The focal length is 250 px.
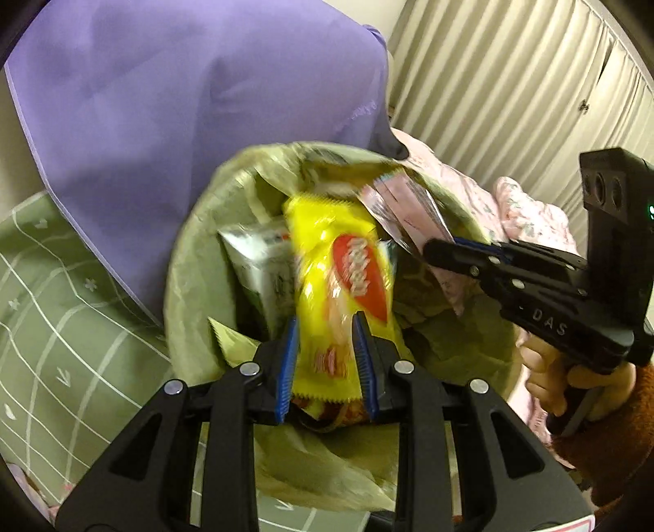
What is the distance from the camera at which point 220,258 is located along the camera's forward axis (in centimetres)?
14.2

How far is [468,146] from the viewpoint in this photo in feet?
4.968

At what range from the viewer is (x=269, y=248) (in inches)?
5.93

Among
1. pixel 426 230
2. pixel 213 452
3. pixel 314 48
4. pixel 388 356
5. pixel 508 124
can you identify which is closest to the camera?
pixel 213 452

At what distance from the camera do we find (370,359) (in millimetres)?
85

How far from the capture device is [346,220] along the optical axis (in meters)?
0.156

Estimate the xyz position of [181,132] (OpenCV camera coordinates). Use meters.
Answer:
(-0.097, -0.088, 0.133)

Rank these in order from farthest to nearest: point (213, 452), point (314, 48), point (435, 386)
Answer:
point (314, 48), point (435, 386), point (213, 452)

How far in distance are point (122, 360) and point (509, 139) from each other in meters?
2.128

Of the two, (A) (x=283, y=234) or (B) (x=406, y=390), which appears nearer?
(B) (x=406, y=390)

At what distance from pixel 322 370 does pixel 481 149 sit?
6.548ft

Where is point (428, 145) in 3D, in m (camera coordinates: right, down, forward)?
(0.786, -0.898, 1.658)

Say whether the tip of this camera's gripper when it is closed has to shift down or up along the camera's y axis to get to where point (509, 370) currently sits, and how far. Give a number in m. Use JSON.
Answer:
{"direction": "down", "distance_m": 0.035}

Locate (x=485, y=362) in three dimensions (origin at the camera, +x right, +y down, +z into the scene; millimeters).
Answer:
(111, 69, 139)

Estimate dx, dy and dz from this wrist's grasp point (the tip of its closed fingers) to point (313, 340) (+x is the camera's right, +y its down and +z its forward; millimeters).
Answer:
(-6, 7, 1)

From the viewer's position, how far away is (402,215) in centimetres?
15.8

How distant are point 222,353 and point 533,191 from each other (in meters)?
2.237

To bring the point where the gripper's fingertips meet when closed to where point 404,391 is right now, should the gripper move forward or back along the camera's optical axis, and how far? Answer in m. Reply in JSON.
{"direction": "back", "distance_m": 0.060}

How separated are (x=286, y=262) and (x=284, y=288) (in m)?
0.017

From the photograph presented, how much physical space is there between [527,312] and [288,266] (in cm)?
13.6

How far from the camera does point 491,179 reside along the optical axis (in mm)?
1582

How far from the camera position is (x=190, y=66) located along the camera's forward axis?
11.4cm

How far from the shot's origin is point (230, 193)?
13.0cm

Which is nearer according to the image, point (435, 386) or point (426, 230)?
point (435, 386)

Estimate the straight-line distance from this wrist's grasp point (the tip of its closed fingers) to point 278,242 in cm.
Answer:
5.9

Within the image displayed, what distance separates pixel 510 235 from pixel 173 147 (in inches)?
54.12

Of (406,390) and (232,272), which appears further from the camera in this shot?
(232,272)
